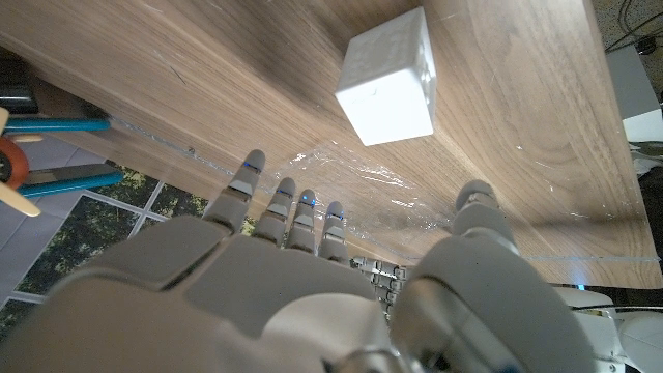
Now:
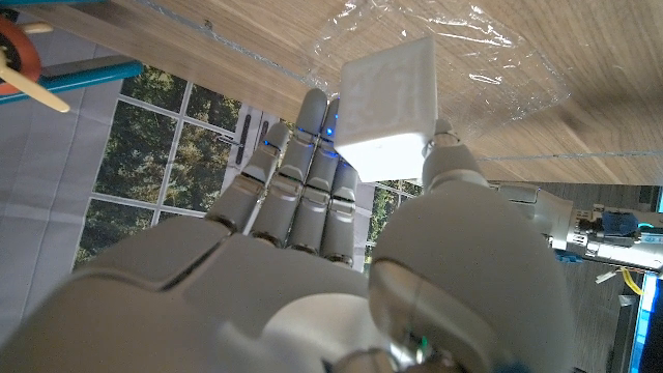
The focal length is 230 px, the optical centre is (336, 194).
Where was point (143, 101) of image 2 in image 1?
[109, 196]
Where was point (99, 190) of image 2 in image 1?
[24, 288]
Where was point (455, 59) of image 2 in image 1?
[378, 190]
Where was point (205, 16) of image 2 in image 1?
[190, 145]
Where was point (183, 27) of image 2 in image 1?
[169, 148]
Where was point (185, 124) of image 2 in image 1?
[147, 219]
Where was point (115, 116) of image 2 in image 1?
[73, 210]
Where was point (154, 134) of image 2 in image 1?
[111, 228]
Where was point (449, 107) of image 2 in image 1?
[384, 218]
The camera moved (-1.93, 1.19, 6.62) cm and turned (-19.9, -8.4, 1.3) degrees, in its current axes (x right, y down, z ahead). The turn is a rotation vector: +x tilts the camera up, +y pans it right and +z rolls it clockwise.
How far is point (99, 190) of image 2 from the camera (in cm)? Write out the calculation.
Same point in image 1: (24, 288)
Lens distortion: small, but non-square pixels can throw off triangulation
Estimated depth: about 48.1 cm
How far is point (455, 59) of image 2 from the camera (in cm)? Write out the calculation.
Same point in image 1: (378, 190)
Lens distortion: small, but non-square pixels can throw off triangulation
Estimated depth: about 26.7 cm
